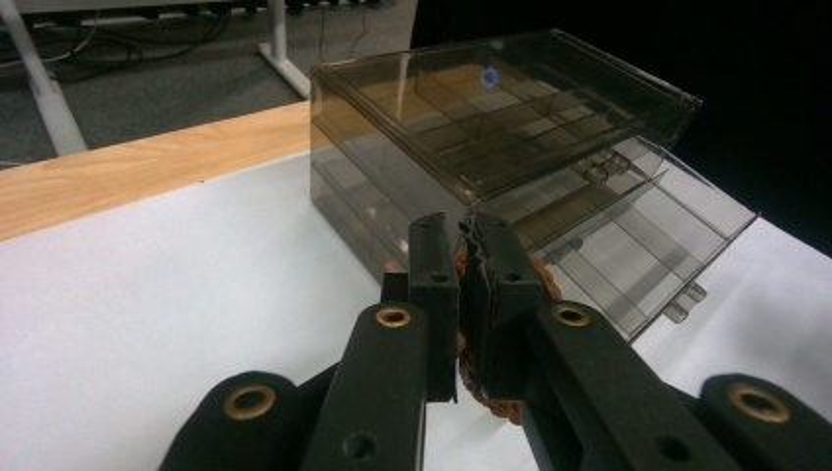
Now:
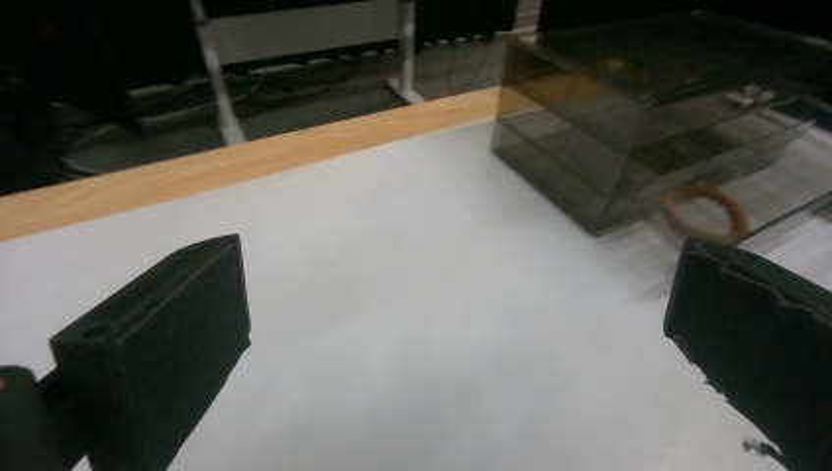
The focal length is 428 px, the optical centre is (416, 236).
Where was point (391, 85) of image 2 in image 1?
[263, 51]
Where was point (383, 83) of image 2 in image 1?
[254, 48]
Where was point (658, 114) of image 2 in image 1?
[489, 208]
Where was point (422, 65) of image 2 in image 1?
[300, 29]
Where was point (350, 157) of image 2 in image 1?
[103, 218]
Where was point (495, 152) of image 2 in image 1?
[315, 203]
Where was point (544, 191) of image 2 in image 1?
[370, 266]
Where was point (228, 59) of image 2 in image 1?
[37, 9]
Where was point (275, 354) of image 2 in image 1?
out of view
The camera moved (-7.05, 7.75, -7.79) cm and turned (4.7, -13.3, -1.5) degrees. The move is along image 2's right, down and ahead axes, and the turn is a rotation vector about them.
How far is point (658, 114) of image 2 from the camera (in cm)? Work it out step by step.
Match in image 1: (489, 208)
Lens distortion: small
Corrected for the turn = (489, 208) rotated by (-4.7, 13.3, 1.5) degrees = (598, 246)
Disparity in y = 246 - 114 = 132 px
Pixels from centre = 246 - 236 = 10 px
Depth = (focal length · move down - pixels from centre · move ahead) / disparity = (428 · 7.75 - 10 · (-7.79)) / 132 = (3317 - (-77.9)) / 132 = 3394.9 / 132 = 25.7 cm
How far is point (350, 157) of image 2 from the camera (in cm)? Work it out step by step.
Match in image 1: (103, 218)
Lens distortion: small
Corrected for the turn = (103, 218) rotated by (-4.7, 13.3, 1.5) degrees = (236, 247)
Disparity in x = 236 - 350 = -114 px
Pixels from centre = 236 - 416 = -180 px
Depth = (focal length · move right - pixels from centre · move ahead) / disparity = (428 · (-7.05) - (-180) · (-7.79)) / (-114) = (-3017.4 - 1402.2) / (-114) = -4419.6 / (-114) = 38.8 cm
